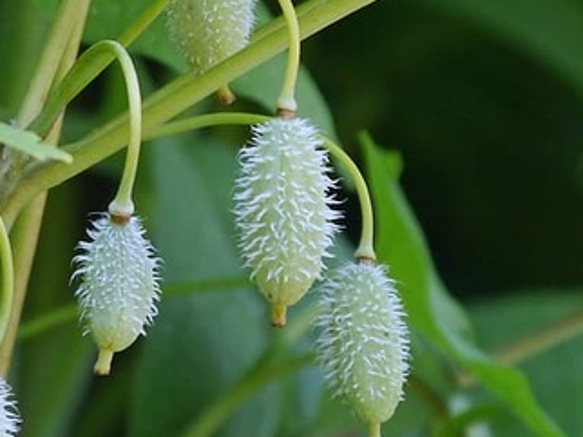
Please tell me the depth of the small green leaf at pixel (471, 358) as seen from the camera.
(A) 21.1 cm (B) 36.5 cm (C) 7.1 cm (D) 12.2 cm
(B)
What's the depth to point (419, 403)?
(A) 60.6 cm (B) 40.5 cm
(B)
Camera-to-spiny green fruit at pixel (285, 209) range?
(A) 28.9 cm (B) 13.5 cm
(A)
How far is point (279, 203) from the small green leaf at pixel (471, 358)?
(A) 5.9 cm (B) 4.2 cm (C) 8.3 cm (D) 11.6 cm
(C)
